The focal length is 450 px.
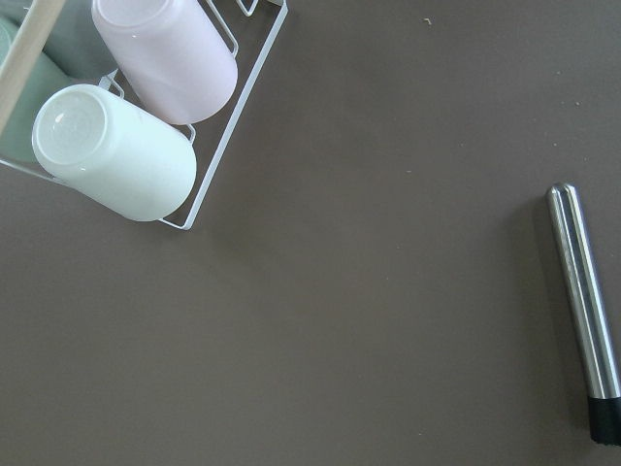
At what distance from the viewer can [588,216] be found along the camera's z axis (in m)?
0.381

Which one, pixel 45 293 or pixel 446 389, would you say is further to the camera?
pixel 45 293

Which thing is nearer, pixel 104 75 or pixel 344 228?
pixel 104 75

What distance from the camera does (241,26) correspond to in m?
0.419

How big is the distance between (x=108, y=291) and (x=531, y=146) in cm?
39.6

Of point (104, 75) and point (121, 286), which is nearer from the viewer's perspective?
point (104, 75)

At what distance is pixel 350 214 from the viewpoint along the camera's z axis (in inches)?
15.63

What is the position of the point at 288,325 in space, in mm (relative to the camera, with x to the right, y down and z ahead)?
(-19, 78, 393)

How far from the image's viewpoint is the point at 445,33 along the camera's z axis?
40.3cm

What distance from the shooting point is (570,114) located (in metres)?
0.389

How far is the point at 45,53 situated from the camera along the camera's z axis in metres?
0.303

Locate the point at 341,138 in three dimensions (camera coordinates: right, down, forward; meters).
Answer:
(0.027, -0.087, 0.403)

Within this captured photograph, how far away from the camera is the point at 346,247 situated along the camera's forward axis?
395 mm

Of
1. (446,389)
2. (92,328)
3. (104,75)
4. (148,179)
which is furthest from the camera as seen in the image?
(92,328)

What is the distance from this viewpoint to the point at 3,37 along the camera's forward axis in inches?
10.23

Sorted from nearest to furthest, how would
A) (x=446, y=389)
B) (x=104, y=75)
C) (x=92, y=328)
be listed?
(x=104, y=75) < (x=446, y=389) < (x=92, y=328)

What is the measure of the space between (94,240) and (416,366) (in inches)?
12.14

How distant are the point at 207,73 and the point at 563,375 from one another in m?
0.362

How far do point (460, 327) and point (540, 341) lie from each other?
66mm

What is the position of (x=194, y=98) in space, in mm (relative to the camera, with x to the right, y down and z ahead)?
(-78, -92, 304)

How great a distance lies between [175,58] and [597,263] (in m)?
0.362

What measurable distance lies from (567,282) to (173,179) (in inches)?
12.49

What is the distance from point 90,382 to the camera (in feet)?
1.322
